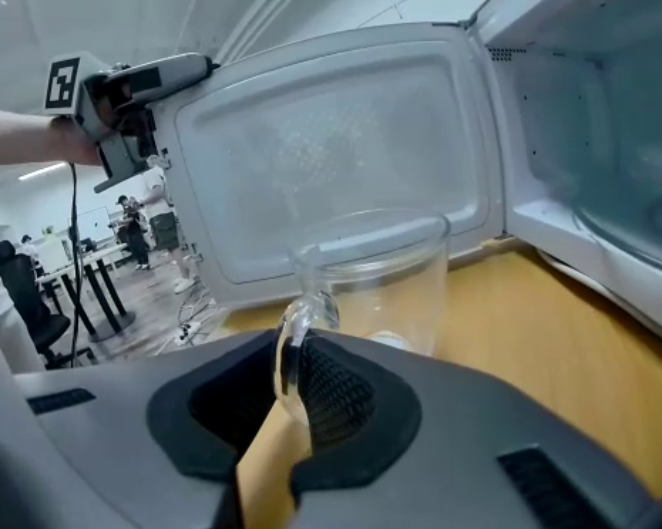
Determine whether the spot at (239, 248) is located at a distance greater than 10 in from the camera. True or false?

false

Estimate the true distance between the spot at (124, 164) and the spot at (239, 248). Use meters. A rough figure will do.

About 0.15 m, straight-line.

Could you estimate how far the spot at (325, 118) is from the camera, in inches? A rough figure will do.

I'd say 7 in.

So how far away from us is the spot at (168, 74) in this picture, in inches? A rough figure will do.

4 in or so.

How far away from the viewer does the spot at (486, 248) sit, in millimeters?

Maybe 230 mm.

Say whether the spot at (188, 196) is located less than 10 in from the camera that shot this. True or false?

true

